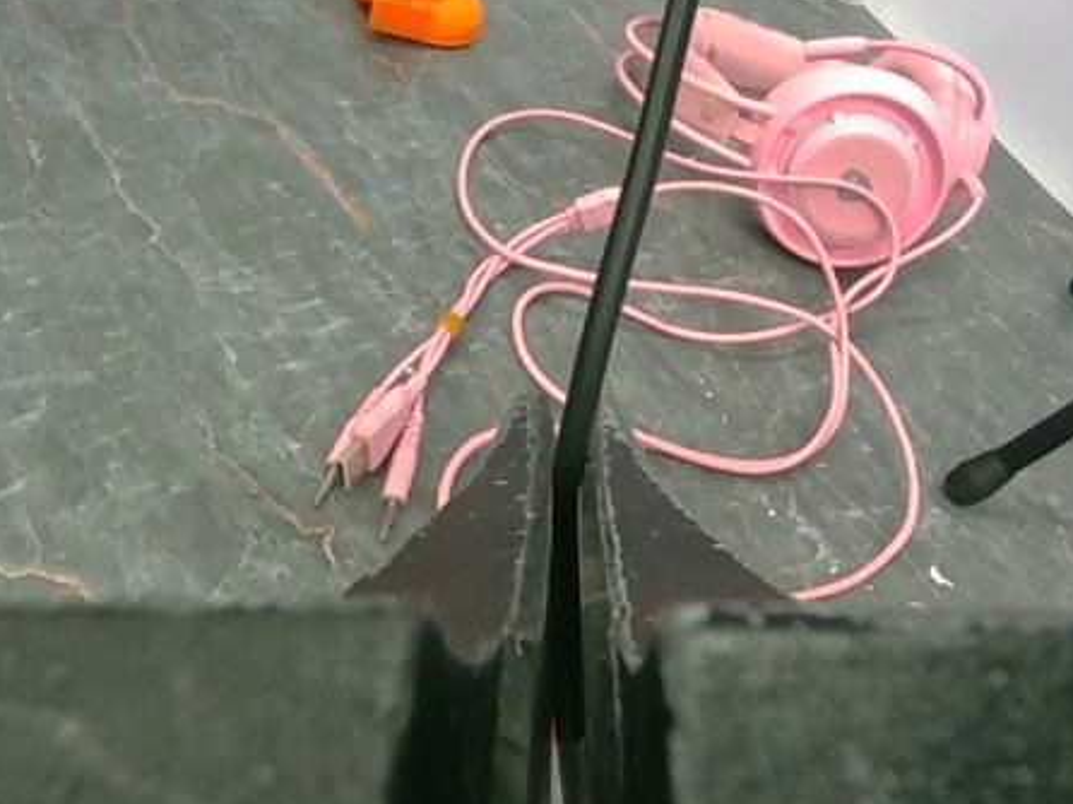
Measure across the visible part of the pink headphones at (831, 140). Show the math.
Actual span ≈ 10.3 cm
Endpoints: (817, 232), (848, 40)
Apparent span = sqrt((848 - 817)^2 + (232 - 40)^2) = 194 px
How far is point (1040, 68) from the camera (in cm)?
79.2
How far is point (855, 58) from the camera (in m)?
0.534
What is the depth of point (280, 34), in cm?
52.2
